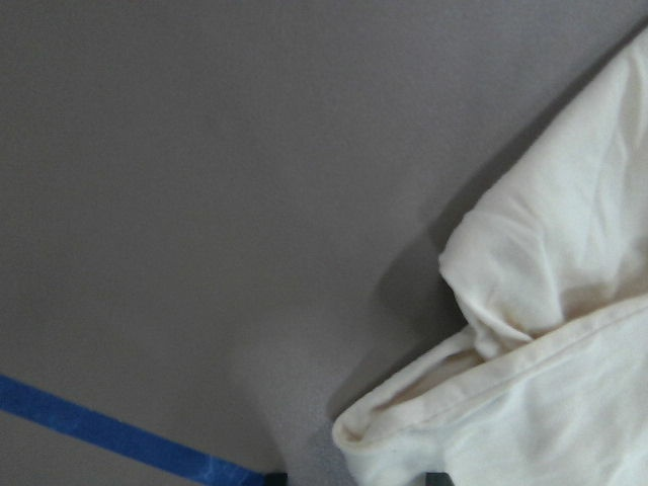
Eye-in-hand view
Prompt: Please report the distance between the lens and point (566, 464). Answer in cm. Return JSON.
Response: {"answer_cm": 14.4}

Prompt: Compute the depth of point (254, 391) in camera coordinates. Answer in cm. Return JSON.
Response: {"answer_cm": 13.9}

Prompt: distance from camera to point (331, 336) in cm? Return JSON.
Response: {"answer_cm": 13.9}

